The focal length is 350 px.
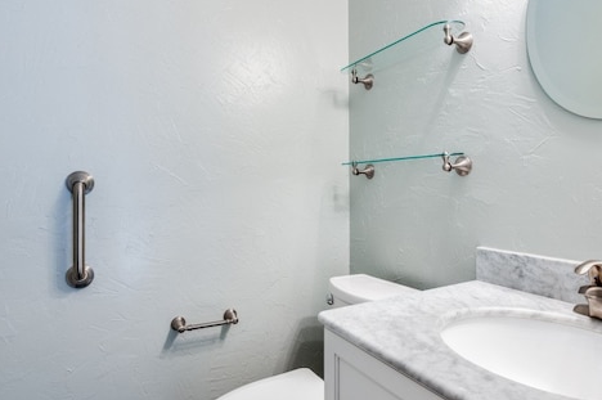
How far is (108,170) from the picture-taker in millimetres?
1166

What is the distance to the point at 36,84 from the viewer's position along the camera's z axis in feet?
3.59

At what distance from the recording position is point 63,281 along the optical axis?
3.67 feet

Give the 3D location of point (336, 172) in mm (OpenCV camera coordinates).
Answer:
(158, -115, 1506)

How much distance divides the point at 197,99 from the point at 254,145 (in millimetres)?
247

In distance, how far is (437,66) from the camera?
42.2 inches

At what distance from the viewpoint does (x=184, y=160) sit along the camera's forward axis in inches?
49.4

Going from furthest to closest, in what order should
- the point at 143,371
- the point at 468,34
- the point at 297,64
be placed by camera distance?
1. the point at 297,64
2. the point at 143,371
3. the point at 468,34

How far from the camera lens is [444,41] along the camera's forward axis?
1.01 m

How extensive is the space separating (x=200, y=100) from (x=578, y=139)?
112cm

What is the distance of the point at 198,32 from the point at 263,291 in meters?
0.96

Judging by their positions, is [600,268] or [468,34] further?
[468,34]

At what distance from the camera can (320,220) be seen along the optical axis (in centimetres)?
148

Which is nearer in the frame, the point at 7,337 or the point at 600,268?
the point at 600,268

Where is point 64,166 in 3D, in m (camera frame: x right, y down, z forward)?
(-0.69, -0.10, 1.12)

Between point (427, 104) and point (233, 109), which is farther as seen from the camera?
point (233, 109)

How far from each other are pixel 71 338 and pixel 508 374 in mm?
1189

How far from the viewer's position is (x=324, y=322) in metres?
0.69

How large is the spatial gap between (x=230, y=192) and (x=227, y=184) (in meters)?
0.03

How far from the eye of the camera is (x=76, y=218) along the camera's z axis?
1077 mm

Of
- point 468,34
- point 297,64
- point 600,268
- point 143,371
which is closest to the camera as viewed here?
point 600,268

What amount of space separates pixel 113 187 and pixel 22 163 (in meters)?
0.23

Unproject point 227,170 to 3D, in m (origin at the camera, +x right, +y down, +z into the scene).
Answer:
(-0.26, -0.11, 1.31)
